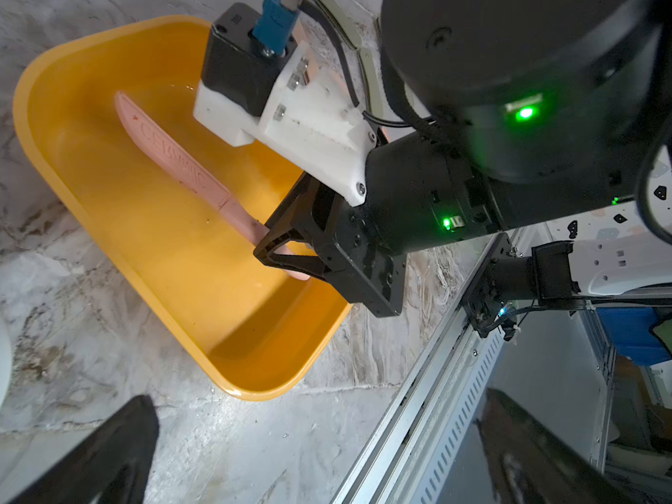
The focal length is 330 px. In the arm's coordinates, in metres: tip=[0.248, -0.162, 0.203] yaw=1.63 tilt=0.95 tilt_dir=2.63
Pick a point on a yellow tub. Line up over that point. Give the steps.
Yellow tub: pixel (253, 321)
Where the gripper would land: (162, 358)
Error right in the picture ≈ 0.069 m
Error up in the picture ≈ 0.025 m
Picture right, in the arm's axes = (cos(yaw), sin(yaw)) = (cos(1.63), sin(1.63)) = (-0.059, 0.998)
Picture up, in the arm's axes = (-sin(yaw), cos(yaw)) = (-0.998, -0.059)
Move = error right × picture right + error up × picture up = 0.069 × (-0.059, 0.998) + 0.025 × (-0.998, -0.059) = (-0.029, 0.067) m
Target = tip + move = (0.248, -0.162) + (-0.029, 0.067) = (0.219, -0.095) m
Length of the move = √((-0.029)² + 0.067²) = 0.073 m
Lined up already (within 0.02 m)? 0.073 ≥ 0.02, so no
